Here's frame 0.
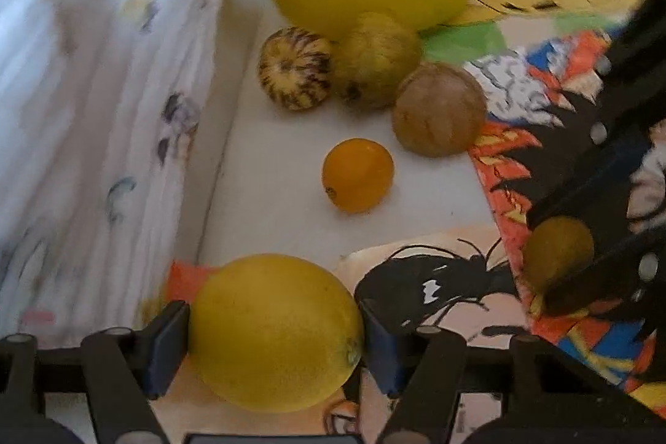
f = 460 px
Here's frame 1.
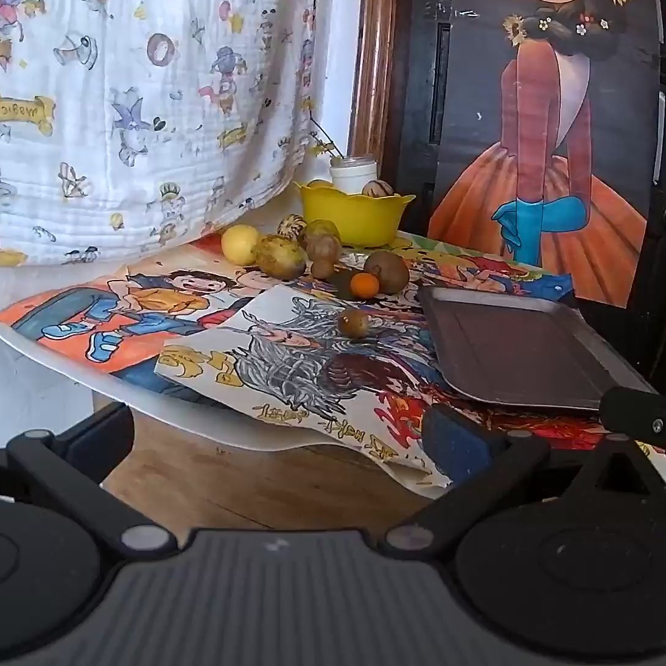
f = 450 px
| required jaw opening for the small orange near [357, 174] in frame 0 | 0.033 m. |
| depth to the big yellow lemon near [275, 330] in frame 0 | 0.125 m. |
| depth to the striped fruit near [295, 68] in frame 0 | 0.261 m. |
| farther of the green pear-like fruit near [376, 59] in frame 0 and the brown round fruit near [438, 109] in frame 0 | The green pear-like fruit. |
